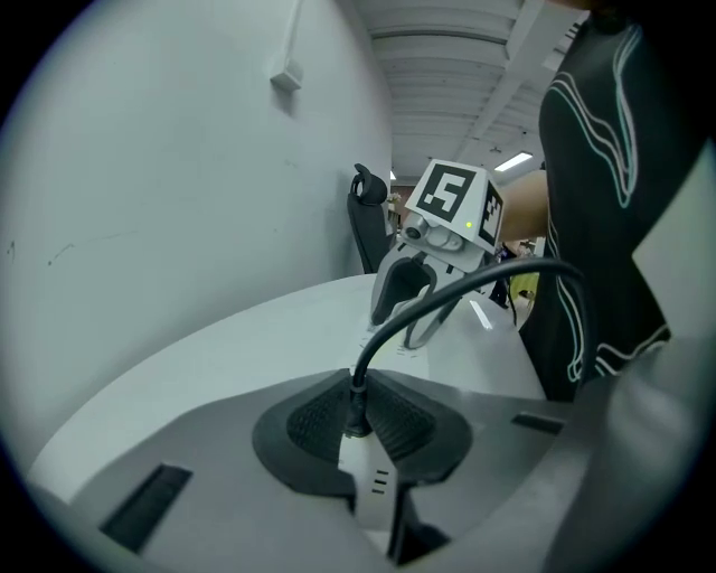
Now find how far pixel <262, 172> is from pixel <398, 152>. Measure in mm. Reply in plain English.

About 3656 millimeters apart.

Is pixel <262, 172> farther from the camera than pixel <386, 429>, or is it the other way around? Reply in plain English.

My answer is pixel <262, 172>.

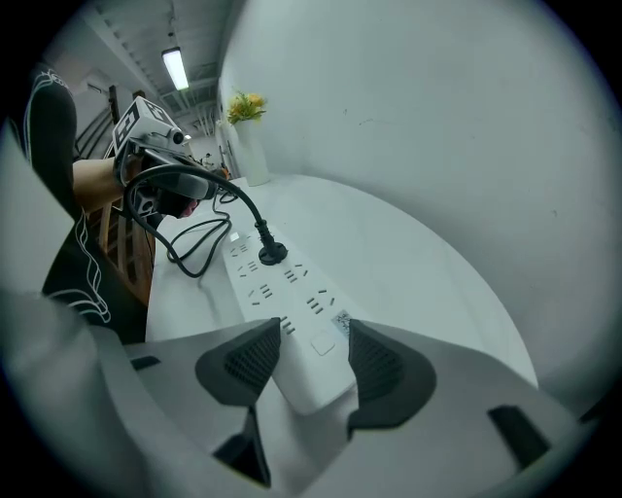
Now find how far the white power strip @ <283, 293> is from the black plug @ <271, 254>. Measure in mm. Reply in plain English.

About 49 millimeters apart.

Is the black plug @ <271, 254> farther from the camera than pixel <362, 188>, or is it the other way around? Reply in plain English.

My answer is pixel <362, 188>.

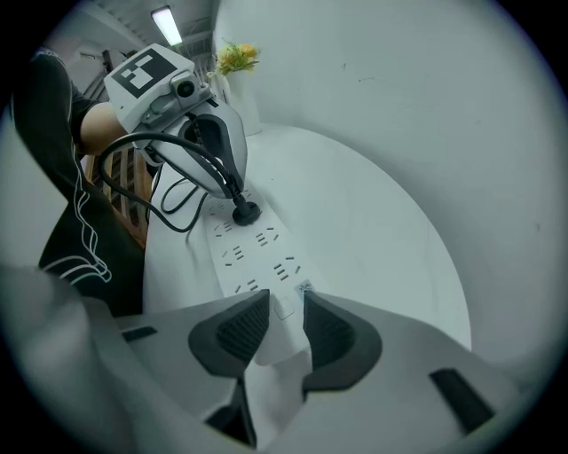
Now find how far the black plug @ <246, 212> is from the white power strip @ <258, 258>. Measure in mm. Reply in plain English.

About 55 millimeters apart.

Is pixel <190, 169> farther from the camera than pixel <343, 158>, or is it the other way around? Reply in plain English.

My answer is pixel <343, 158>.

